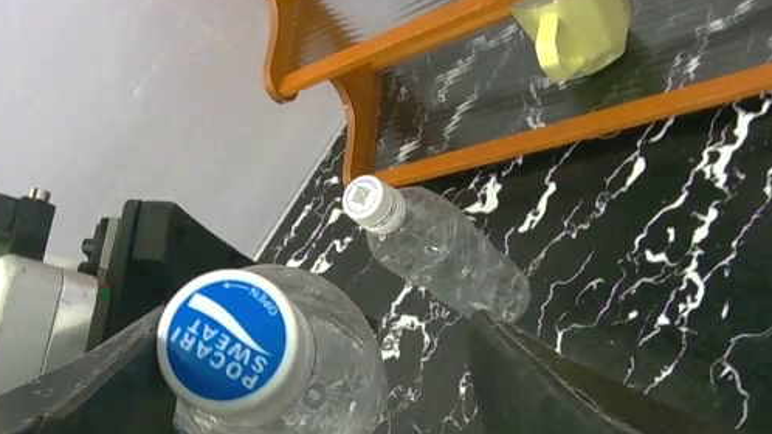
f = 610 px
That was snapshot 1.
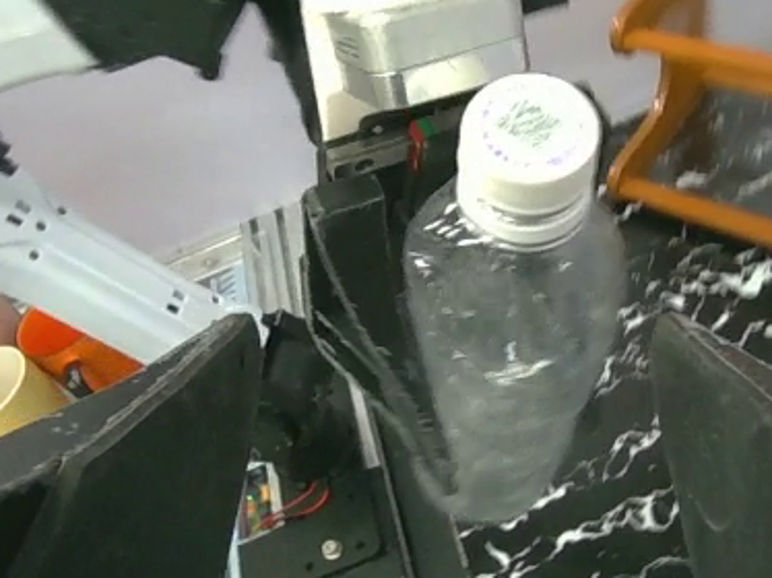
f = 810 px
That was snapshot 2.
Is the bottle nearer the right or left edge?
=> right
